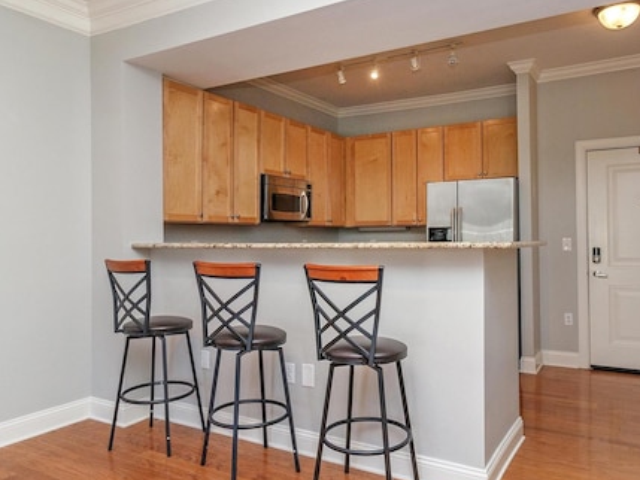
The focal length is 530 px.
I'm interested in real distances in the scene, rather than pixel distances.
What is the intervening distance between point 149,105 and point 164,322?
1.52 meters

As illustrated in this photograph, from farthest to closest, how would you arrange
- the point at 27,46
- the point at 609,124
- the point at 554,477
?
1. the point at 609,124
2. the point at 27,46
3. the point at 554,477

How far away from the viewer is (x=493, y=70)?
195 inches

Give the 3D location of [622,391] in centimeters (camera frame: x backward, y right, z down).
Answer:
(-407, 233, 117)

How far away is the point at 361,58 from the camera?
4570mm

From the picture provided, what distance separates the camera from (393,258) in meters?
2.63

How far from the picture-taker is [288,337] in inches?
116

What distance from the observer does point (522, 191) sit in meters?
4.75

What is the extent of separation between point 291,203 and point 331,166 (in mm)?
1018

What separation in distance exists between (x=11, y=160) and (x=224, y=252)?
1345 millimetres

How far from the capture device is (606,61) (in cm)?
470

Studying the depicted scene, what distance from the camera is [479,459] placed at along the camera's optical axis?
7.83 feet

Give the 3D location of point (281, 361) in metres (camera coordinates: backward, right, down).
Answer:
(-2.79, -0.21, 0.65)

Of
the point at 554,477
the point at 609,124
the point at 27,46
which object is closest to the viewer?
the point at 554,477

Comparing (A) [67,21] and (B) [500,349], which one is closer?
(B) [500,349]

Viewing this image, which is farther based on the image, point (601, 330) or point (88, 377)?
point (601, 330)

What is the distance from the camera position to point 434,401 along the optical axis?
2513 millimetres

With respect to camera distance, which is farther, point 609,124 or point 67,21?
point 609,124

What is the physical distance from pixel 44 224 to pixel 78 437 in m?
1.32

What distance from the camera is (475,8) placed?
268cm

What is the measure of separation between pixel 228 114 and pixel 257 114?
1.35ft

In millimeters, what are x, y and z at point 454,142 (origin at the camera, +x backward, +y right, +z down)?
(-5451, 1371, -995)

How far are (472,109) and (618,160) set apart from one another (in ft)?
5.01
